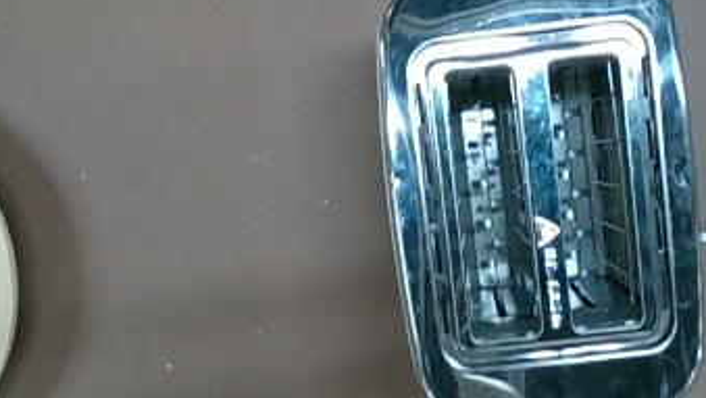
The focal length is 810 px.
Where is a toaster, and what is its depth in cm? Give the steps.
Pixel: (534, 113)
Edges: (391, 207), (693, 177)
Apparent size = sqrt((693 - 391)^2 + (207 - 177)^2) = 303 px
Real size: about 15.5 cm
Depth = focal length * real size / apparent size = 810 * 15.5 / 303 = 41.4 cm
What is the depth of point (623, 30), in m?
0.399
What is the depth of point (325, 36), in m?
0.583
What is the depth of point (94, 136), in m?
0.596
